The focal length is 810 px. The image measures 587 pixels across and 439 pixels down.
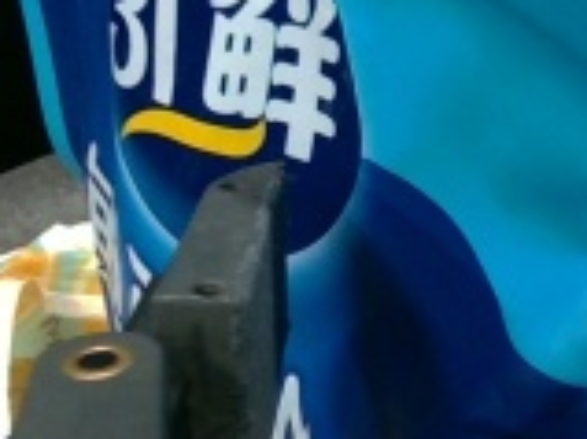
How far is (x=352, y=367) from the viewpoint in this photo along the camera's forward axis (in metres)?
0.10

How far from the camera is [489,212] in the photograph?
83mm

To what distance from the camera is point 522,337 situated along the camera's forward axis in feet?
0.27

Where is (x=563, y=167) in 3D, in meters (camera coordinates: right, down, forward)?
(0.025, -0.005, 0.072)

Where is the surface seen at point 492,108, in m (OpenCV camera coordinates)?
(0.020, -0.011, 0.078)

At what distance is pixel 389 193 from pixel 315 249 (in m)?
0.01

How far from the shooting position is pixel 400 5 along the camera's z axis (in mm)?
86

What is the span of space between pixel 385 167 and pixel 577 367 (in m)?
0.03

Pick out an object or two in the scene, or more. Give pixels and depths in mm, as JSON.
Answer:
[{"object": "bag", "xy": [463, 193], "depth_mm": 86}]

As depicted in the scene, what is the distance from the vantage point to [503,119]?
0.254ft

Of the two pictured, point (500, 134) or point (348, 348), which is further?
point (348, 348)

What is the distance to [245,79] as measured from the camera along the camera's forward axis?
11.1 cm

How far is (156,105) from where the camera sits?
0.13m

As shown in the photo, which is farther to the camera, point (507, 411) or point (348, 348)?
point (348, 348)

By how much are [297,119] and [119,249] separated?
7.6 cm

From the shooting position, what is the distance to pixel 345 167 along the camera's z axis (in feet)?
0.31

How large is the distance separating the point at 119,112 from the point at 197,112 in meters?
0.03
